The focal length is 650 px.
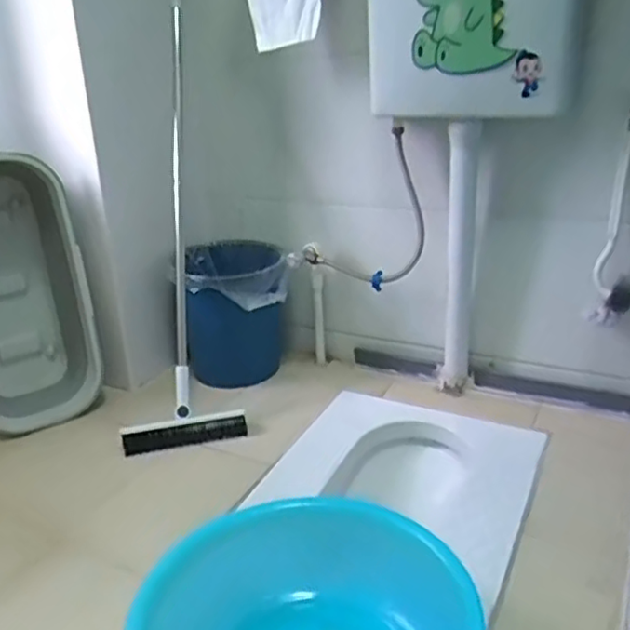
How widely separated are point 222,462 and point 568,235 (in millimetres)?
762

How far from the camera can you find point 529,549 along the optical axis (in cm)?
88.3

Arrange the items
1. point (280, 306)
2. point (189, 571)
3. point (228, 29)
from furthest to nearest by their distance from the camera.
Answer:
point (280, 306)
point (228, 29)
point (189, 571)

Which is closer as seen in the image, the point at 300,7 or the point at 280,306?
the point at 300,7

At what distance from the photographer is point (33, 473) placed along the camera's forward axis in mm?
1168

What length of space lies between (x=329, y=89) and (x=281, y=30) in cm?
13.9

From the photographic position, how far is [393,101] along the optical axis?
1.181m

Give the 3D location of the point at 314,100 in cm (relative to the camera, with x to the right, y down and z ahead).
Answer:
(-0.2, -42.2, 125.9)

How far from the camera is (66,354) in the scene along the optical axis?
145.6 centimetres

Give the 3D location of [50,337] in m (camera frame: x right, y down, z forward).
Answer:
(-0.590, 0.049, 1.453)

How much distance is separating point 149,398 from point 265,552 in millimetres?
680

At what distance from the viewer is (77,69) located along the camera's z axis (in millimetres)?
1177

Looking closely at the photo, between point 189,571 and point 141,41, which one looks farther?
point 141,41

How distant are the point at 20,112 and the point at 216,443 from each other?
2.482ft

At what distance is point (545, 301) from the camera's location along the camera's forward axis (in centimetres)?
126.8

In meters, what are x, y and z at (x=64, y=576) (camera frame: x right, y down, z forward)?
(-0.347, 0.362, 0.915)

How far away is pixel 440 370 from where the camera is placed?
140.2 centimetres

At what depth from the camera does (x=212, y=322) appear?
1.358 m

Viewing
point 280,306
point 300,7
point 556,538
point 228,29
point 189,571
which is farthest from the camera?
point 280,306

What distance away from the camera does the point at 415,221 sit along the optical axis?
49.87 inches

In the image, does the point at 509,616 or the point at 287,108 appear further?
the point at 287,108

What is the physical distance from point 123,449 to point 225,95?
2.472ft

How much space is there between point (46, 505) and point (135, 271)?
0.472 metres
